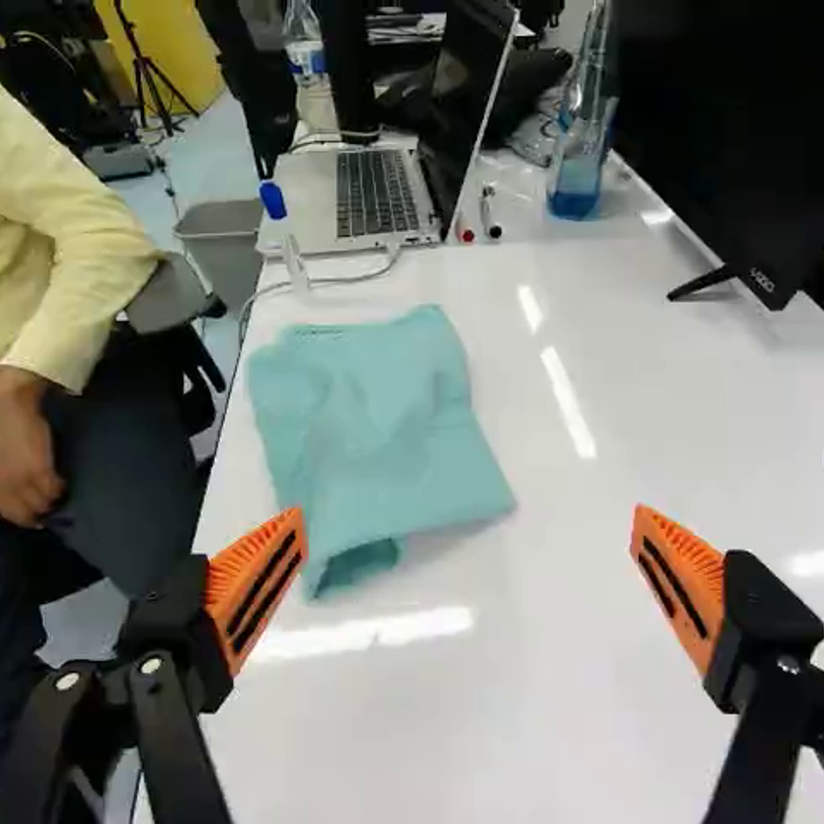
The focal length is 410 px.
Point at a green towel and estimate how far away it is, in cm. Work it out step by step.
Position in the image: (368, 424)
Endpoints: (271, 472), (471, 406)
Apparent size = sqrt((471 - 271)^2 + (472 - 406)^2) = 211 px
True size: about 15.6 cm
Depth = focal length * true size / apparent size = 410 * 15.6 / 211 = 30.3 cm
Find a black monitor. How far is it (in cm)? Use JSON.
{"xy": [764, 110], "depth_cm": 33.3}
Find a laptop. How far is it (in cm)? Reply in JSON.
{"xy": [375, 196], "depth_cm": 55.8}
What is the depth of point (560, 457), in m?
0.31
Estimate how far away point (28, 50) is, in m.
2.08
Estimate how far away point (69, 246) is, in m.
0.50
